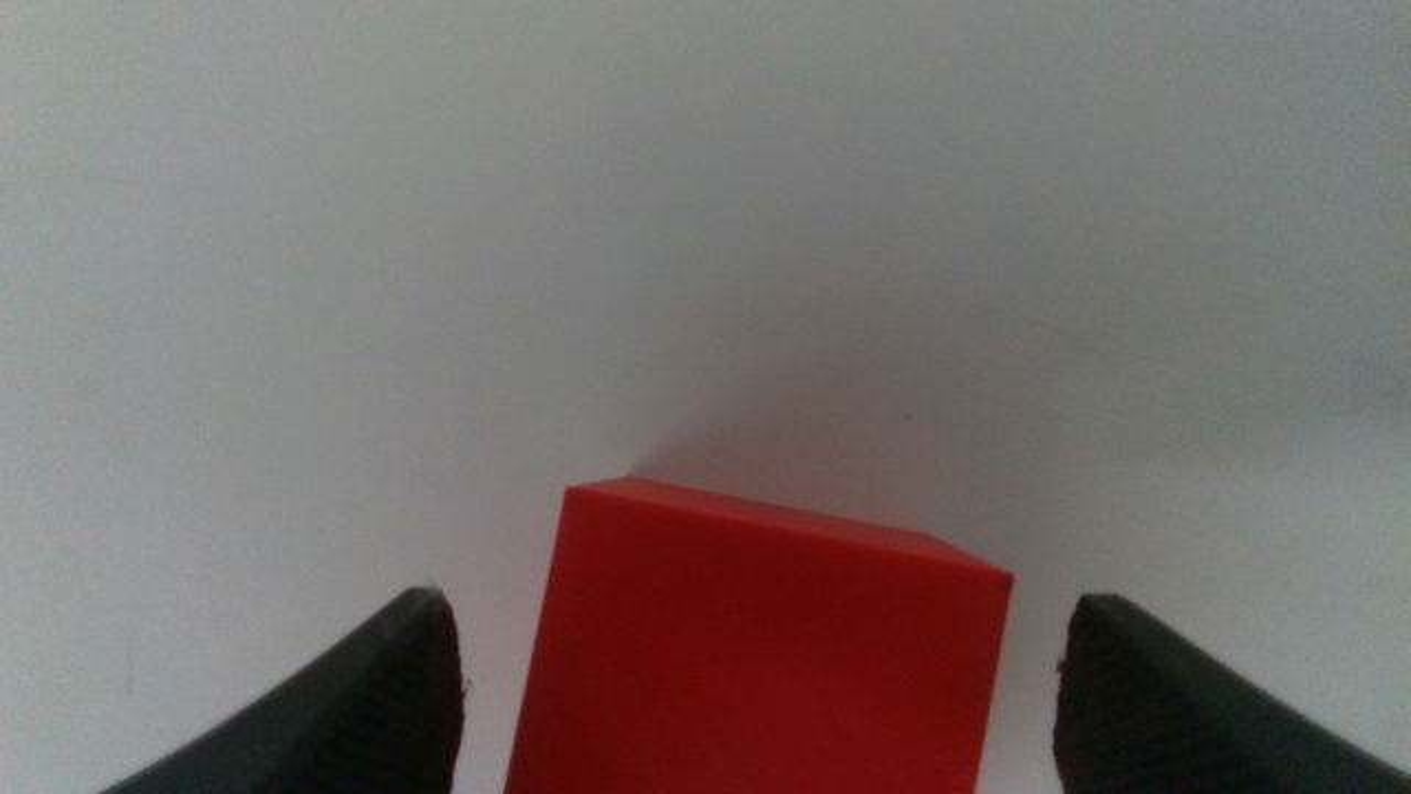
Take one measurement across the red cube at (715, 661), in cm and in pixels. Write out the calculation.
Actual span ≈ 4.9 cm
Endpoints: (539, 629), (988, 712)
Apparent span = √((988 − 539)² + (712 − 629)²) = 457 px
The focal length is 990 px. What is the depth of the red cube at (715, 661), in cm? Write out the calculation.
Distance from the camera = focal length × actual span / apparent span = 990 × 4.9 / 457 = 10.6 cm
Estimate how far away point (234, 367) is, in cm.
16.5
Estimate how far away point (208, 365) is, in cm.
16.5
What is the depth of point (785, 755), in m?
0.10
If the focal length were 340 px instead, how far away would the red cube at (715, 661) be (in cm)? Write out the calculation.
Distance from the camera = focal length × actual span / apparent span = 340 × 4.9 / 457 = 3.6 cm
